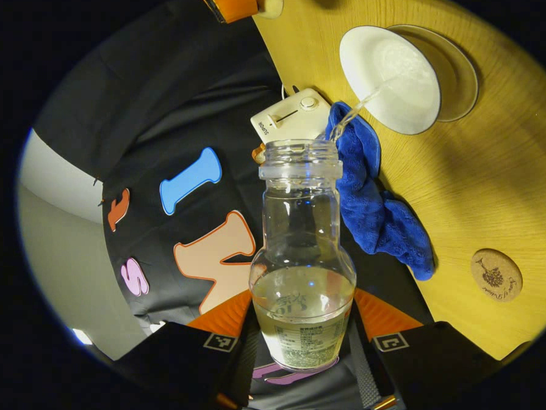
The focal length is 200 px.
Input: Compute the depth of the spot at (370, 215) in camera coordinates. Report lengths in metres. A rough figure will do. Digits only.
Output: 0.30
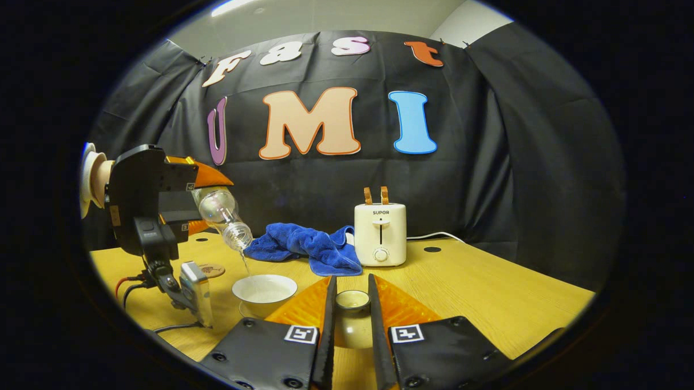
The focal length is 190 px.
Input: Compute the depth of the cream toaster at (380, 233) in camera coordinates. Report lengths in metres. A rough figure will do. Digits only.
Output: 0.42
